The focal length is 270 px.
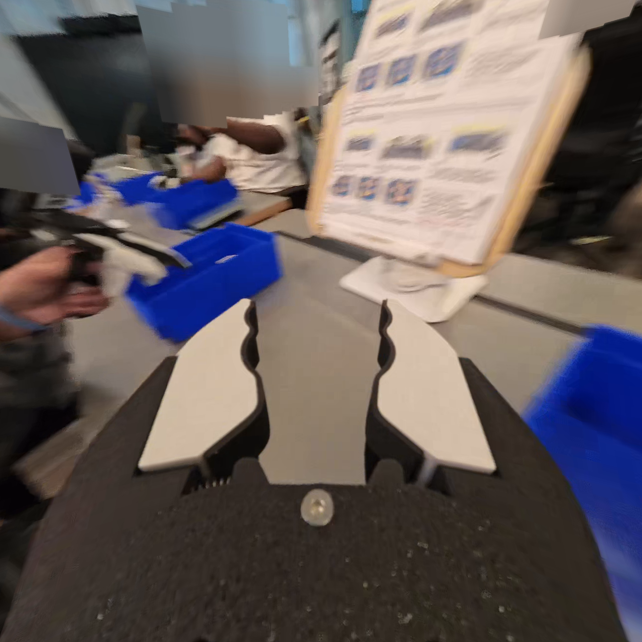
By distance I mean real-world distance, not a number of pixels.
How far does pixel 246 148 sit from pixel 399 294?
1.18 meters

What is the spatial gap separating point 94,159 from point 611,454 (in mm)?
619

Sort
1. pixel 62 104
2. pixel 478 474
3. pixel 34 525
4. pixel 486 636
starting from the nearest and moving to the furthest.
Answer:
pixel 486 636 → pixel 478 474 → pixel 34 525 → pixel 62 104

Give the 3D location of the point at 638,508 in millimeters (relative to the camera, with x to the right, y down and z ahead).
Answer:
(263, 156, 224)

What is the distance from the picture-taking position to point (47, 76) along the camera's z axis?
2600 mm

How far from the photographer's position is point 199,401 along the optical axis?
74 mm

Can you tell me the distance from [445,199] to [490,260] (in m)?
0.09

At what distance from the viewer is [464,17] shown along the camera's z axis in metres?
0.31

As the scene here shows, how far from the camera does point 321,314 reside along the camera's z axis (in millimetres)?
502

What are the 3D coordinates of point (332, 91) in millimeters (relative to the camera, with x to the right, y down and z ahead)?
(48, -925, 1086)

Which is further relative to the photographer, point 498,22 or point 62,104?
point 62,104

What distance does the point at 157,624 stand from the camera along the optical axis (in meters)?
0.04

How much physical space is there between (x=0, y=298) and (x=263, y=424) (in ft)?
1.34

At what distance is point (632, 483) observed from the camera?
0.776 feet

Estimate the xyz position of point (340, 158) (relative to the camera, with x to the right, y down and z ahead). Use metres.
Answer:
(0.032, -0.266, 0.443)

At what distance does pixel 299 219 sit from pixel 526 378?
0.78 m

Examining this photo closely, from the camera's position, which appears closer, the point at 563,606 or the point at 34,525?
the point at 563,606

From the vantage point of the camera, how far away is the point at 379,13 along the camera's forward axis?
384 mm

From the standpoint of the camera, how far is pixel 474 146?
30.2 centimetres

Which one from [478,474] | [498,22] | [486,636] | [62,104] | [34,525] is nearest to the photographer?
[486,636]

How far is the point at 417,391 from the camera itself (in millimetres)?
78

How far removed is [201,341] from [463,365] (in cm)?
8.9

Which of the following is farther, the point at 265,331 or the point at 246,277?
the point at 246,277
